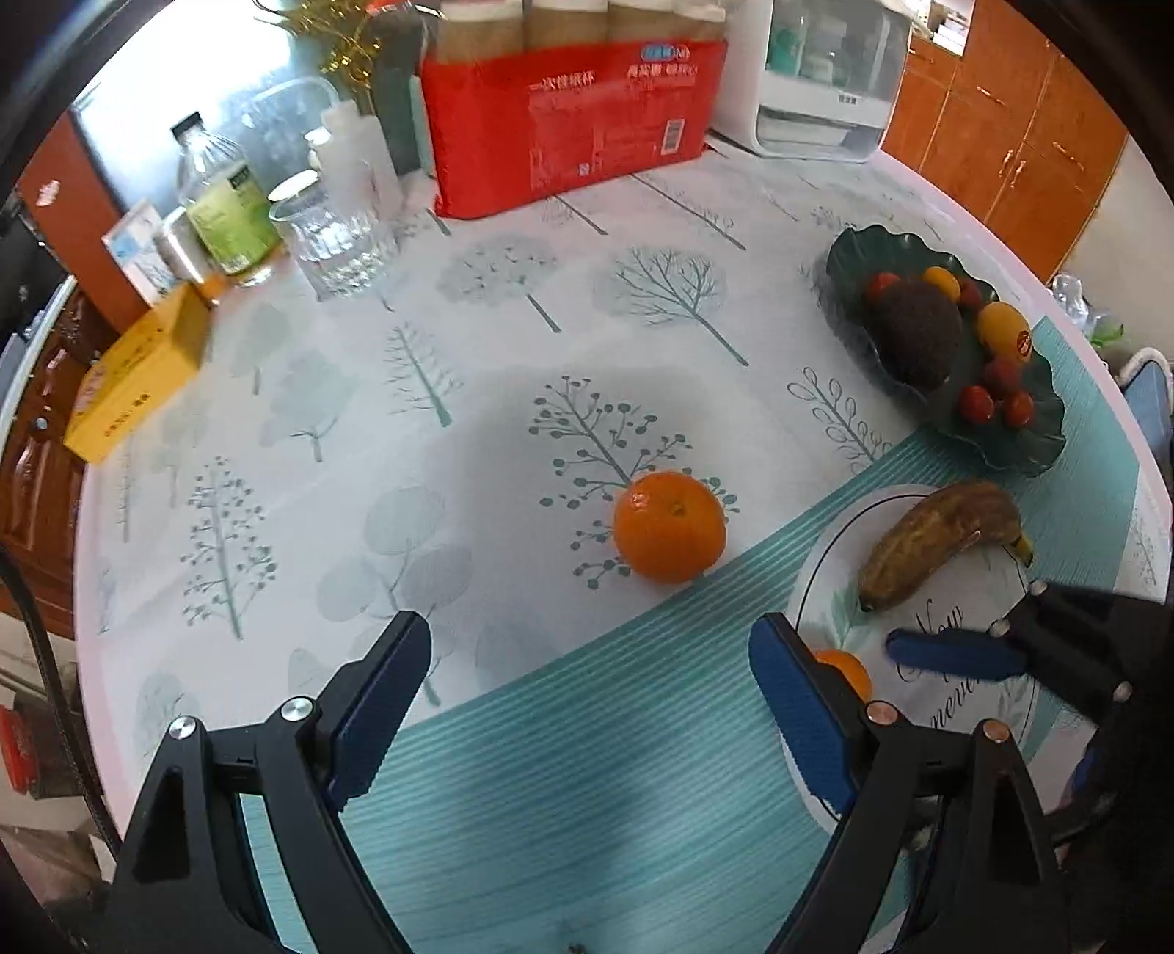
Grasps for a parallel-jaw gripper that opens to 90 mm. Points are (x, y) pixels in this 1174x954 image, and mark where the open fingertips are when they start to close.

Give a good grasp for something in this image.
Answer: [[594, 507], [737, 571]]

